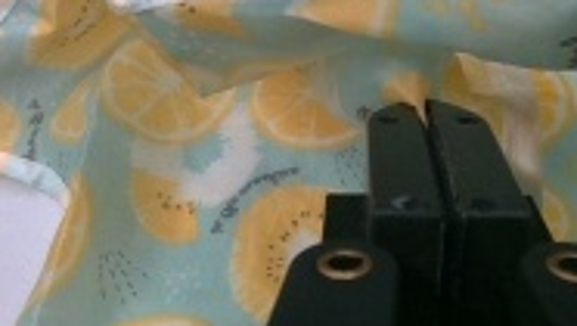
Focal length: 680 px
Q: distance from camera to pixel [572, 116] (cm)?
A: 21.1 cm.
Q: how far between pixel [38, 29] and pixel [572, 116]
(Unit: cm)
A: 18.2 cm.
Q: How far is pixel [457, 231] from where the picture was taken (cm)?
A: 7.9 cm.
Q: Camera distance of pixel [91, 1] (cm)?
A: 23.5 cm.
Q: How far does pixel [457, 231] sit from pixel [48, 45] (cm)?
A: 19.8 cm.
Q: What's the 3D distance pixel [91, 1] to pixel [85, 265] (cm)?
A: 8.9 cm.
